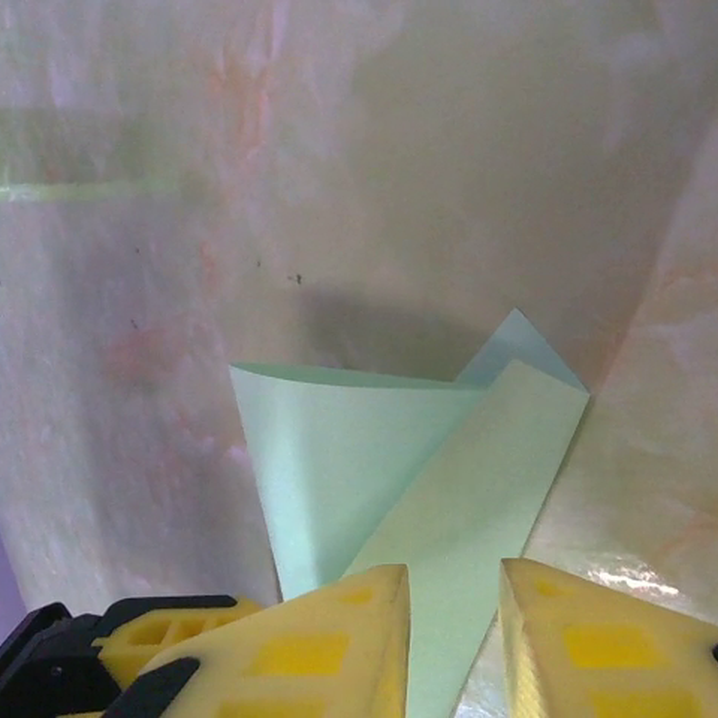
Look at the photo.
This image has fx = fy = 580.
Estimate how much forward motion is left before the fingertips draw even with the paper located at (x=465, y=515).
Moving straight along its axis, the tool tip reaches the level of the paper located at (x=465, y=515) after 1.7 cm.
